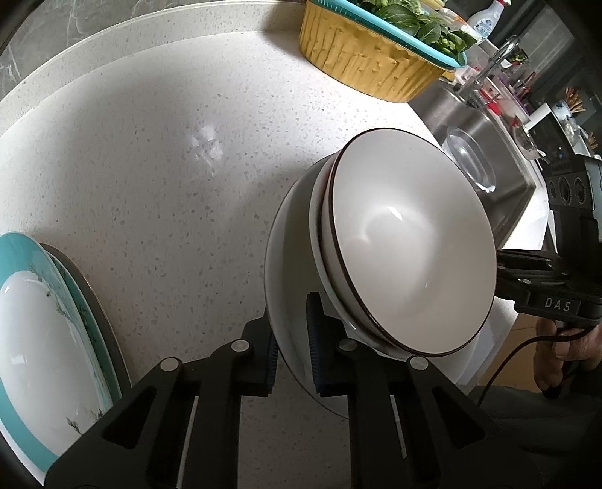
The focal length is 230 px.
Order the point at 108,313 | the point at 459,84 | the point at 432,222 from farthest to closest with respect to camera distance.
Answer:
the point at 459,84 > the point at 432,222 > the point at 108,313

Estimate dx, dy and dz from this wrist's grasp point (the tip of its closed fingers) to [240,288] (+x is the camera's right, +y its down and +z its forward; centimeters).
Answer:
(-3.5, -0.5, 2.0)

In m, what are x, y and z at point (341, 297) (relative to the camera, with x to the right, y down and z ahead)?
(0.022, 0.025, 0.103)

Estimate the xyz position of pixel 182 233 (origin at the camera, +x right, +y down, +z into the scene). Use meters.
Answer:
(-0.078, -0.007, 0.151)

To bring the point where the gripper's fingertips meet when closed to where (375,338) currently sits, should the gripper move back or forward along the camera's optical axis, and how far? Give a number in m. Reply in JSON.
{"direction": "back", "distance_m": 0.031}

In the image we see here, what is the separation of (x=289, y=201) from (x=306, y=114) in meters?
0.136

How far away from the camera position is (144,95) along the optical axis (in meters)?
0.175

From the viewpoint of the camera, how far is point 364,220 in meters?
0.161

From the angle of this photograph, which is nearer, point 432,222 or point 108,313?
point 108,313

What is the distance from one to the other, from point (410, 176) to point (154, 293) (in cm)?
20.1

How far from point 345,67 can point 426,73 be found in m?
0.106

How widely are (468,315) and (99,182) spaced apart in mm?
298

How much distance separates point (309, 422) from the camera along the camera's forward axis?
132 mm

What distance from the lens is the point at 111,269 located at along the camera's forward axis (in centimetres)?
12.7

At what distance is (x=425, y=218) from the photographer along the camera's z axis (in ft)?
0.547

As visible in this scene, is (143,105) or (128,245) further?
(143,105)

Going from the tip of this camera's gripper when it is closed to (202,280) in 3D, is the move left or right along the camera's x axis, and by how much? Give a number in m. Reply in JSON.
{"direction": "left", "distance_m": 0.061}

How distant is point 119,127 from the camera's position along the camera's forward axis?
6.23 inches

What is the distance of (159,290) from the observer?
0.135m

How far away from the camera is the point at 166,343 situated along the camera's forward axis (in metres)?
0.123

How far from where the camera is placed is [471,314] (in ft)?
0.370

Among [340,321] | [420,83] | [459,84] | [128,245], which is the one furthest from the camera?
[459,84]

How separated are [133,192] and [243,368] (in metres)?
0.158

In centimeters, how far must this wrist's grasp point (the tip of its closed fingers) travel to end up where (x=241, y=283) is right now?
4.2

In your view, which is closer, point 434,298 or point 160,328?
point 160,328

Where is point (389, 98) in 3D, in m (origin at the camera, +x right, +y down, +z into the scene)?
(0.135, -0.204, 0.259)

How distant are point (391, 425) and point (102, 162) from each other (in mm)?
253
